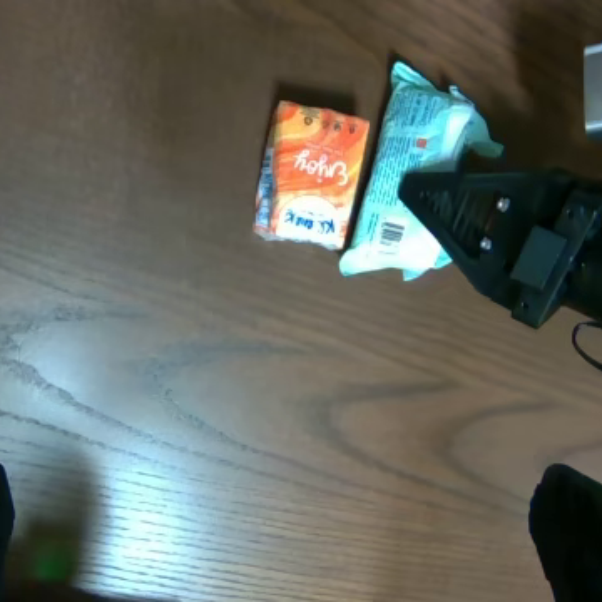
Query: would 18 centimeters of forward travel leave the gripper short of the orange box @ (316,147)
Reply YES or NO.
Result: YES
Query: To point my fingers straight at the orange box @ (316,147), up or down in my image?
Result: Shift up.
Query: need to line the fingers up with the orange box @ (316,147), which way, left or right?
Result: Right, that's it.
